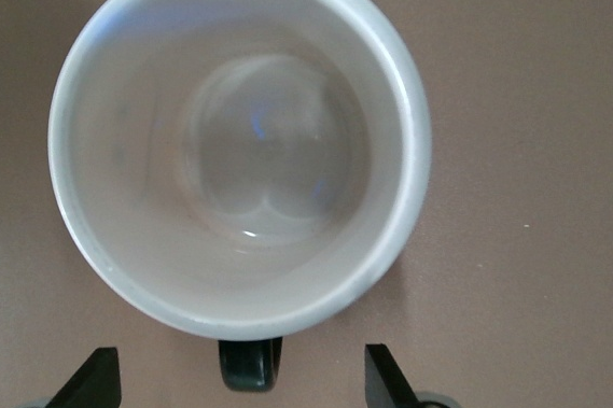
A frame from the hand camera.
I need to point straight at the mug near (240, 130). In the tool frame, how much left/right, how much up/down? 0.002 m left, then 0.087 m up
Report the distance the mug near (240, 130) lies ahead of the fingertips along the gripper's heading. 0.032 m
